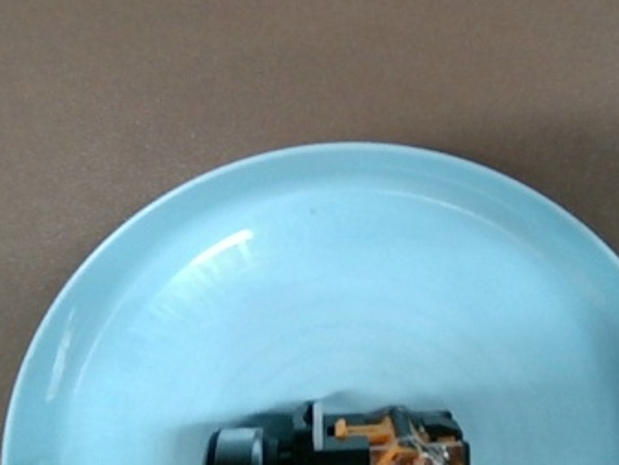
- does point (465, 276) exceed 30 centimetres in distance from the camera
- No
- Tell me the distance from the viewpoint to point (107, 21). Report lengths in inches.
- The depth is 7.9 inches.
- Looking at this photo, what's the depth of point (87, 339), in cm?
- Looks like 19.4 centimetres.
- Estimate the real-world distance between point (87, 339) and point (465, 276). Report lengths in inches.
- Best guess: 4.1 inches.
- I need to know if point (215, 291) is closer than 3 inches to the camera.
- No
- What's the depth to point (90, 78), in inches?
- Maybe 8.0 inches.
